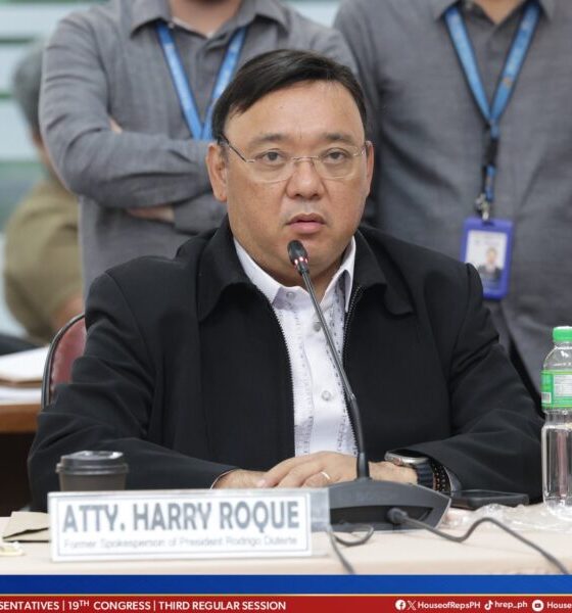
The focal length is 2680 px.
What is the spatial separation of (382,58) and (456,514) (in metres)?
3.30

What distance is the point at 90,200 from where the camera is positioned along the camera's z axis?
7.14 meters

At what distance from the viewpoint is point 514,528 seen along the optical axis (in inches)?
160

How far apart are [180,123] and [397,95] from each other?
0.63 meters

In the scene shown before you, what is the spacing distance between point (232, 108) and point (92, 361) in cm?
65

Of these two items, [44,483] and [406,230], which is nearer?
[44,483]

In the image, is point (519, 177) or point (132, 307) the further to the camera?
point (519, 177)

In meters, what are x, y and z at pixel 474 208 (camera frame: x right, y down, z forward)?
(0.50, -0.26, 7.12)

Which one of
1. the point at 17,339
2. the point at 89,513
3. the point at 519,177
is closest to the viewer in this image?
the point at 89,513

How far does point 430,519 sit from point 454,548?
420mm

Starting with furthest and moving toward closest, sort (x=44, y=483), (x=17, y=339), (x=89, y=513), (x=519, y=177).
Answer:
1. (x=17, y=339)
2. (x=519, y=177)
3. (x=44, y=483)
4. (x=89, y=513)

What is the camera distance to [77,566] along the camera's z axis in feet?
10.8

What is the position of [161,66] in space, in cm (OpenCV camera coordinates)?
(-32, -62, 697)

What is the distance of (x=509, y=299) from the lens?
281 inches

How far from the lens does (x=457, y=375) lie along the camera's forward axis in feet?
18.0

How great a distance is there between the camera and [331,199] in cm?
525

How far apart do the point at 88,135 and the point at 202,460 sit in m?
2.15

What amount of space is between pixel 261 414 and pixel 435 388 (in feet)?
1.38

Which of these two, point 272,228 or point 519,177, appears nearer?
point 272,228

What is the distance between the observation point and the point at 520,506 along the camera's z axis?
4543 millimetres

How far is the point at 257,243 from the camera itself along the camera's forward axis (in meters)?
5.37

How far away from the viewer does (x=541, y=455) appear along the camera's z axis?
16.9ft

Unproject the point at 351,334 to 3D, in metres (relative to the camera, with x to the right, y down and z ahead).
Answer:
(0.13, 0.06, 5.40)
